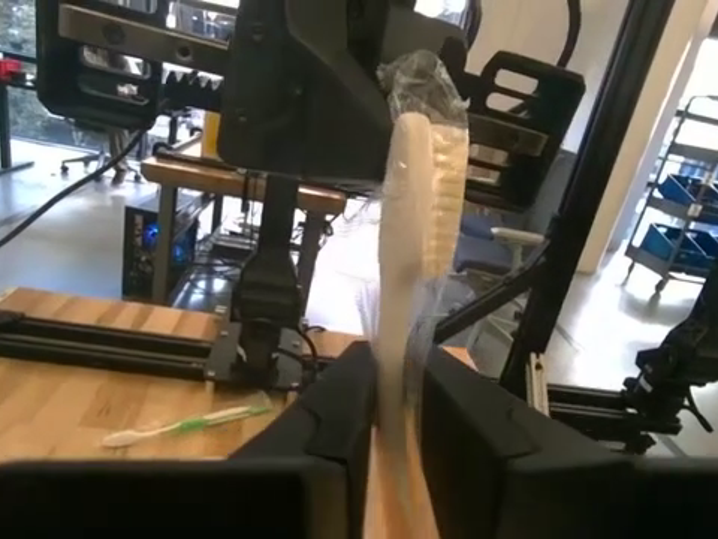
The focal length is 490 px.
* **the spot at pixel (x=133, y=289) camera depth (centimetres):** 223.0
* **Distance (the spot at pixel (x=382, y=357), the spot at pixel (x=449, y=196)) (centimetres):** 3.6
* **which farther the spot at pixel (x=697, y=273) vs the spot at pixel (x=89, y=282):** spot at pixel (x=697, y=273)
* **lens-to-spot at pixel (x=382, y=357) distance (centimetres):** 9.9
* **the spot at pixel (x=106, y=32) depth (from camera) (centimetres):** 14.7
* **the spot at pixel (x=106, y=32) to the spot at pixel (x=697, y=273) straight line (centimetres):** 469.9
